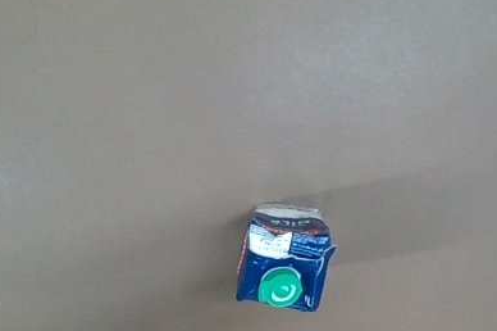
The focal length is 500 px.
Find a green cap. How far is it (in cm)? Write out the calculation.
Pixel: (279, 288)
Endpoints: (259, 287), (301, 287)
Apparent size = 301 - 259 = 42 px
Actual size ≈ 3.4 cm
Depth = focal length · actual size / apparent size = 500 · 3.4 / 42 = 40.5 cm
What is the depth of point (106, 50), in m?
0.545
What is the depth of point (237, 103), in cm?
55.6
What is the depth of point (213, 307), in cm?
60.6
